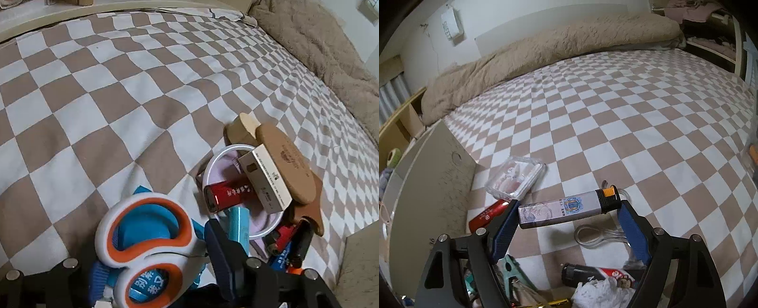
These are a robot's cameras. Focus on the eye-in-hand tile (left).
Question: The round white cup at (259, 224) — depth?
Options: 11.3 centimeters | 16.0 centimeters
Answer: 16.0 centimeters

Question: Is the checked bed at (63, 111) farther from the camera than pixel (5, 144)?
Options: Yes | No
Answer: Yes

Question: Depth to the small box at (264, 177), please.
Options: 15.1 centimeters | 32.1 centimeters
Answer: 15.1 centimeters

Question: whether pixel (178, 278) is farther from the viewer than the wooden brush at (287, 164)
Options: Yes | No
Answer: No

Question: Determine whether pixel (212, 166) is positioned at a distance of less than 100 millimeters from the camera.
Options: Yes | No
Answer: No

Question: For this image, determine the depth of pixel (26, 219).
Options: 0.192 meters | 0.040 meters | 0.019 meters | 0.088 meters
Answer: 0.088 meters

